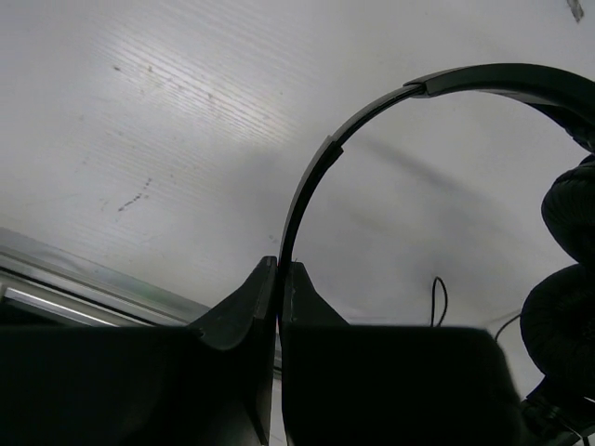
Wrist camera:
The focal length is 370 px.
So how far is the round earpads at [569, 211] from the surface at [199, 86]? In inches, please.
10.5
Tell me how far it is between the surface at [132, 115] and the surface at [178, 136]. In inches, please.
1.6
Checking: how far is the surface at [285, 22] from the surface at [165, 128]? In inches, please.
5.2
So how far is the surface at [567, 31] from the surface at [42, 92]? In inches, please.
17.7
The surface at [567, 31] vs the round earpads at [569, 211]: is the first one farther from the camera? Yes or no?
Yes.
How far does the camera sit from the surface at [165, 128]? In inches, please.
11.9
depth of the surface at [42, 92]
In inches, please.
11.2
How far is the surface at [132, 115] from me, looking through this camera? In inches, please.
11.7
